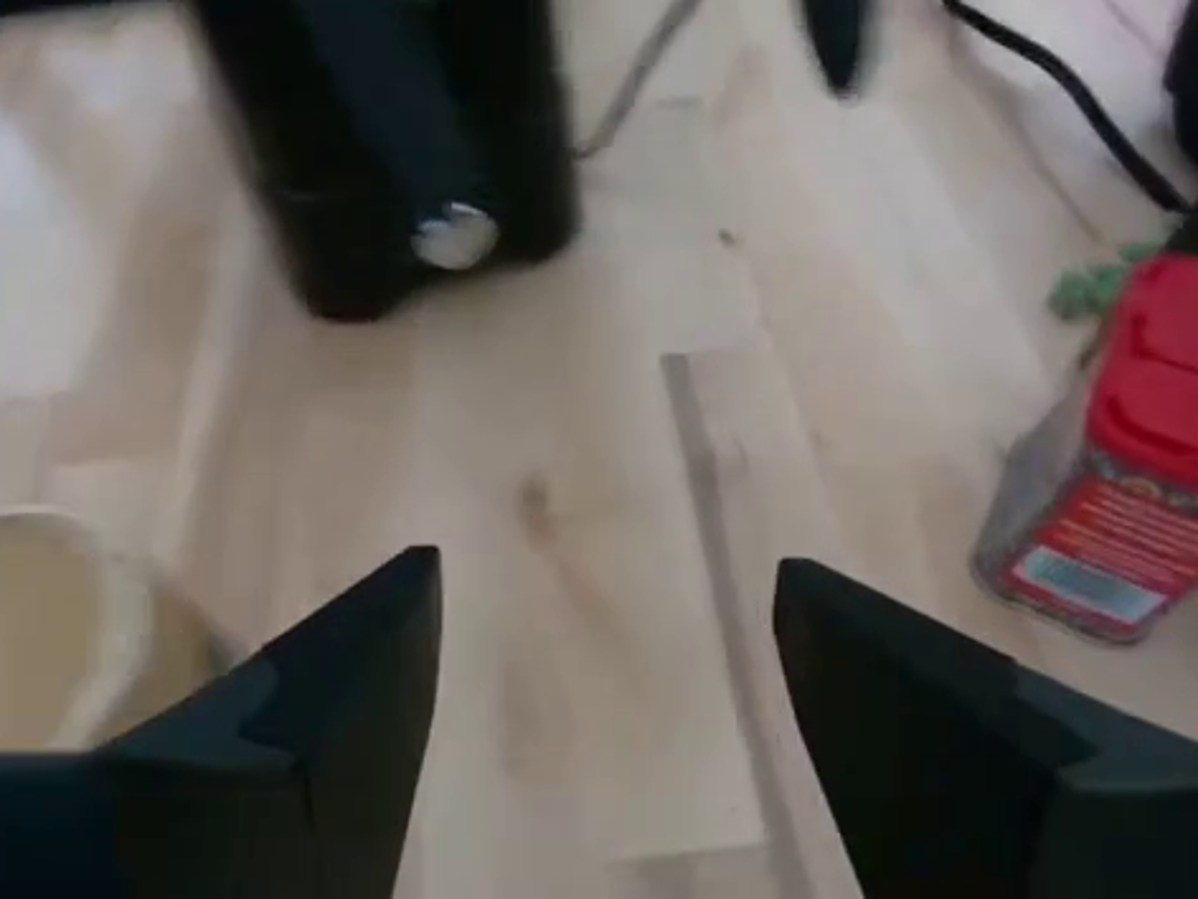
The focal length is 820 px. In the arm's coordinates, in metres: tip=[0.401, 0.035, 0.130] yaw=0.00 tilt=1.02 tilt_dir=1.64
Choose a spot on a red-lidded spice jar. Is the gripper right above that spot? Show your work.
Red-lidded spice jar: pixel (1184, 455)
Going straight down, the gripper lands at: (634, 827)
Offset right in the image ≈ 0.122 m
Offset up in the image ≈ 0.052 m
Image right, in the arm's axes = (cos(yaw), sin(yaw)) = (cos(0.00), sin(0.00)) = (1.000, 0.000)
Image up, in the arm's axes = (-sin(yaw), cos(yaw)) = (0.000, 1.000)
Move = offset right × image right + offset up × image up = 0.122 × (1.000, 0.000) + 0.052 × (0.000, 1.000) = (0.122, 0.052) m
Goal = tip + move = (0.401, 0.035) + (0.122, 0.052) = (0.523, 0.087) m
Length of the move = √(0.122² + 0.052²) = 0.133 m
Lined up (within 0.02 m)? 0.133 ≥ 0.02, so no
